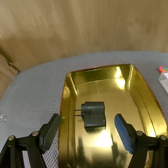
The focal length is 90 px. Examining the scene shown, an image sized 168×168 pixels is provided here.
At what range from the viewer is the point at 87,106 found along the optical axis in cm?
16.0

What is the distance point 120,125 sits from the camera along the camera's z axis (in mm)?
85

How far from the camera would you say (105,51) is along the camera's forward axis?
35.5cm

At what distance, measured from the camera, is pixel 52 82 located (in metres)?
0.288

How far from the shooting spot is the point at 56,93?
251 millimetres

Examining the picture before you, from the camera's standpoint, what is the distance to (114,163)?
0.109 metres

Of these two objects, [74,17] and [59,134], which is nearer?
[59,134]

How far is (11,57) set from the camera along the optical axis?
0.365 meters

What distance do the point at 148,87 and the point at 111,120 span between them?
0.102m

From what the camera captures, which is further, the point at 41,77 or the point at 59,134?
the point at 41,77

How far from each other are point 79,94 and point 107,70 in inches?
3.76

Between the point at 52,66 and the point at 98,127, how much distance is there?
309 mm

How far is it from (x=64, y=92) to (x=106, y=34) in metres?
0.269

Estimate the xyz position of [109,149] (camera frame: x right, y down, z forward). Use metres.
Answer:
(0.046, 0.122, 0.130)

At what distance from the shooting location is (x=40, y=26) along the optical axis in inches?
10.82

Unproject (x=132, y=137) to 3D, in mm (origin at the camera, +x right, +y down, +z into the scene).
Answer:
(43, 47, 61)

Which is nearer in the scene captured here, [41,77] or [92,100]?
[92,100]

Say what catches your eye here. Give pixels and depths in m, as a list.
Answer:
- black plug adapter [93, 116]: 0.149 m
- gold tin box [143, 91]: 0.168 m
